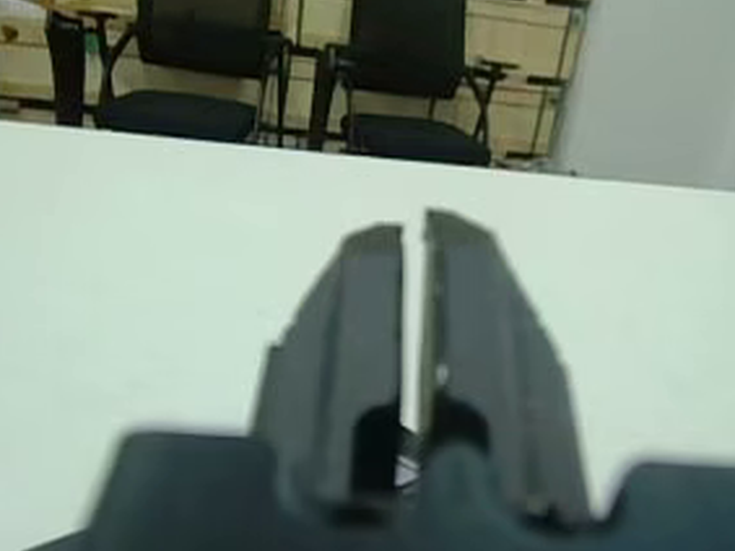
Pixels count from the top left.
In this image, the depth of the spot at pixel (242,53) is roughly 293.7 centimeters.
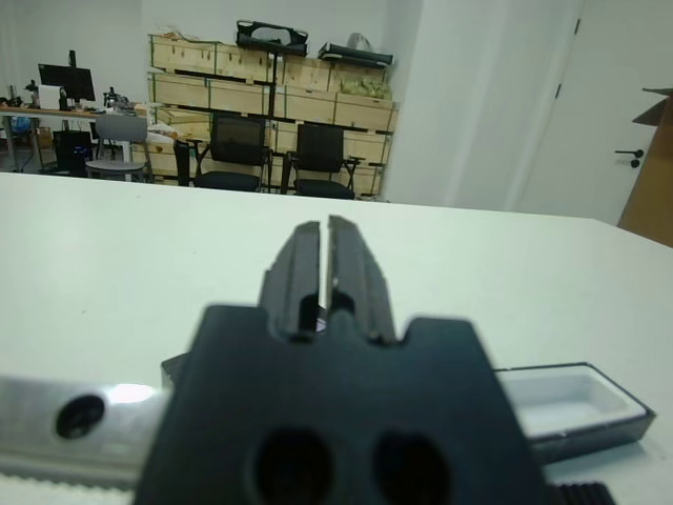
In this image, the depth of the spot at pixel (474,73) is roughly 282.6 centimeters.
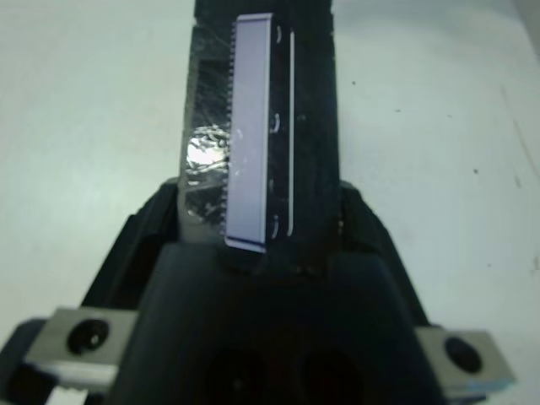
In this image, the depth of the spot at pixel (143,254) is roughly 7.4 centimeters.
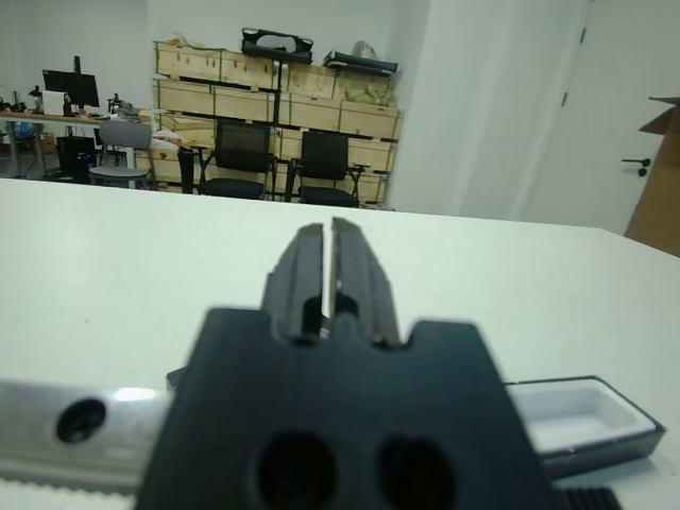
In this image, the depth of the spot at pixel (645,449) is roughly 17.1 centimeters.
